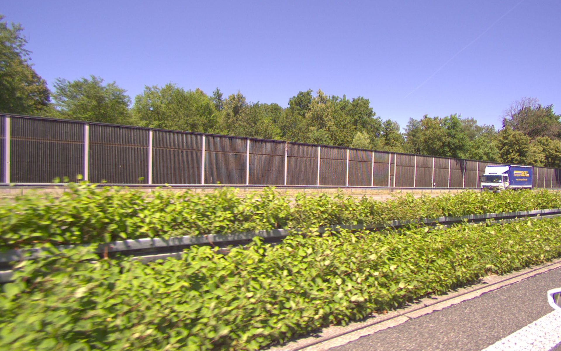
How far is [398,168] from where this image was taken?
3668cm

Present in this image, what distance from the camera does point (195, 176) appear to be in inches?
929

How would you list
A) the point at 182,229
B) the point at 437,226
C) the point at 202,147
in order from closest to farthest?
the point at 182,229
the point at 437,226
the point at 202,147

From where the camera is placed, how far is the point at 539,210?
908cm

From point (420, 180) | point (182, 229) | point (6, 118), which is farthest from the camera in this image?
point (420, 180)

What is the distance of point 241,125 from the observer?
141 feet

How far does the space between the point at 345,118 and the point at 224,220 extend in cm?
4912

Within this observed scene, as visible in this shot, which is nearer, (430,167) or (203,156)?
(203,156)

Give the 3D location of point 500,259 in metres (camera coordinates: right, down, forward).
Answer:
(3.77, 1.36, 4.97)

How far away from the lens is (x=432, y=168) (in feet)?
133

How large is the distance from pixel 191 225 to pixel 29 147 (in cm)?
2109

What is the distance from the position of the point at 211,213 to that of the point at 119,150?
20202 mm

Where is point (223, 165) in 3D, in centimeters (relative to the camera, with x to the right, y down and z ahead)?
(-507, -96, 2479)

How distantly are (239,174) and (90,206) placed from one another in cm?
2268

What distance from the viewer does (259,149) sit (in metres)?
26.5

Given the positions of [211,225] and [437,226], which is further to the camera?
[437,226]

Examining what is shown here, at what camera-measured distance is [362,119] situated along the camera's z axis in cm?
6149

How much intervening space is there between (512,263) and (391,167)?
107 ft

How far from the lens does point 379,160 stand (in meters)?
34.9

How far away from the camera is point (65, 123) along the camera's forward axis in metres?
19.2

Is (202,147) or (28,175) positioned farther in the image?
(202,147)

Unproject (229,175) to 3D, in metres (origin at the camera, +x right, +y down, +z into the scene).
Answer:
(-4.63, -0.22, 25.17)

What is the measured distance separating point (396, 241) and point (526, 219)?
18.4ft
